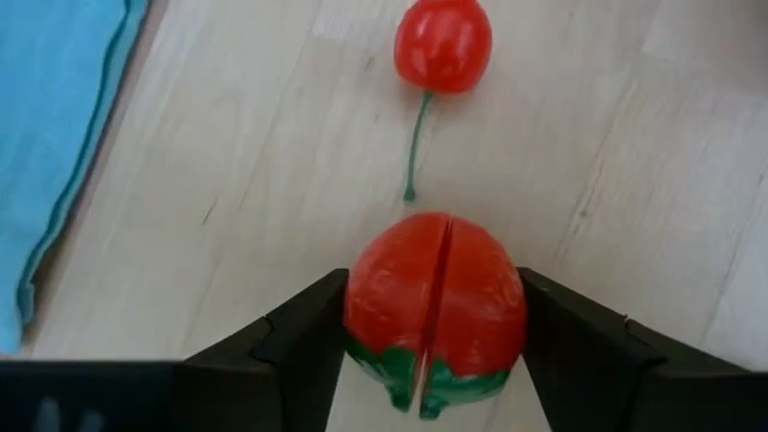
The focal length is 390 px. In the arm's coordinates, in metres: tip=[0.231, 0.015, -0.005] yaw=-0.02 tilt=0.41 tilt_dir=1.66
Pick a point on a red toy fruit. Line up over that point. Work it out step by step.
Red toy fruit: pixel (436, 312)
Where the gripper would land: (423, 287)
Error right in the picture ≈ 0.001 m
Error up in the picture ≈ -0.001 m
Picture right, in the arm's axes = (cos(yaw), sin(yaw)) = (cos(-0.02), sin(-0.02)) = (1.000, -0.020)
Picture up, in the arm's axes = (-sin(yaw), cos(yaw)) = (0.020, 1.000)
Move = error right * picture right + error up * picture up = 0.001 * (1.000, -0.020) + (-0.001) * (0.020, 1.000) = (0.001, -0.001) m
Goal = tip + move = (0.231, 0.015) + (0.001, -0.001) = (0.232, 0.014) m
Distance to move = sqrt(0.001^2 + (-0.001)^2) = 0.001 m
Lined up to begin with (within 0.02 m)? 0.001 < 0.02, so yes
